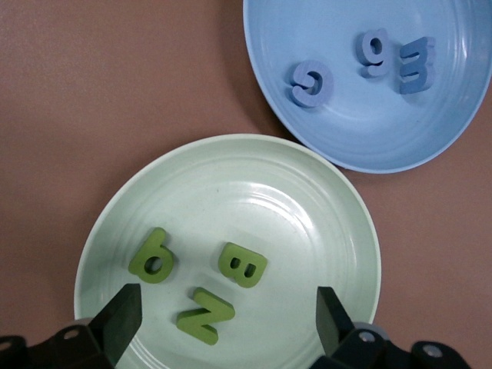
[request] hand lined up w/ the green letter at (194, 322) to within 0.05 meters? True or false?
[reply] True
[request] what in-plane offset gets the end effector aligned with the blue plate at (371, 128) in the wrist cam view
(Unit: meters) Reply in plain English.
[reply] You'd go 0.105 meters right and 0.102 meters up.
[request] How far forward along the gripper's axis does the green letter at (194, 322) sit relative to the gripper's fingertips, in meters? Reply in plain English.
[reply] 0.029 meters or so.
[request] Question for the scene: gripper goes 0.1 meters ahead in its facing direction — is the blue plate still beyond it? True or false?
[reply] False
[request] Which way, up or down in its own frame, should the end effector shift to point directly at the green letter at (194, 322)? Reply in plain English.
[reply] You'd move down.
